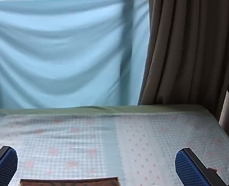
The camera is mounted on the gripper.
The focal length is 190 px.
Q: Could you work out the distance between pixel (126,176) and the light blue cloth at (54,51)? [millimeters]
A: 818 millimeters
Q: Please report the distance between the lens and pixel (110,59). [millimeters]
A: 1164 millimeters
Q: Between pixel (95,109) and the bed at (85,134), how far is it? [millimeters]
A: 196 millimeters
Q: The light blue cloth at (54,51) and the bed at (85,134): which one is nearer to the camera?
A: The bed
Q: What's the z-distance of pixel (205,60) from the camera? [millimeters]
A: 1042 millimeters
